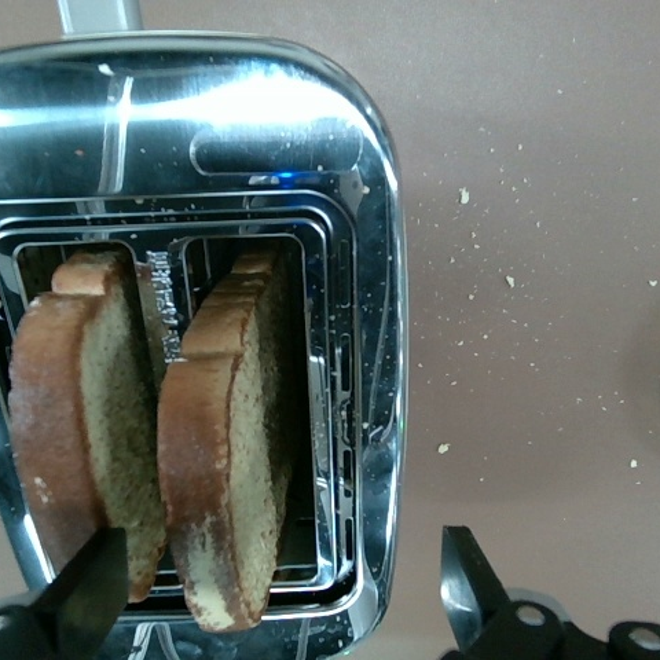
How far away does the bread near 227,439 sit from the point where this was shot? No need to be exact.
Close to 6 inches.

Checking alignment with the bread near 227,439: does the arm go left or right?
The bread near 227,439? left.

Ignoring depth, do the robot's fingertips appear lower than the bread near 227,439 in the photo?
Yes.

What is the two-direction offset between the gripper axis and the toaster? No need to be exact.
1 inch left and 5 inches up.

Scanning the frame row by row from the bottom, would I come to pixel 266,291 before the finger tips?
No.

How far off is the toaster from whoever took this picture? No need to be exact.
That's 6 inches.

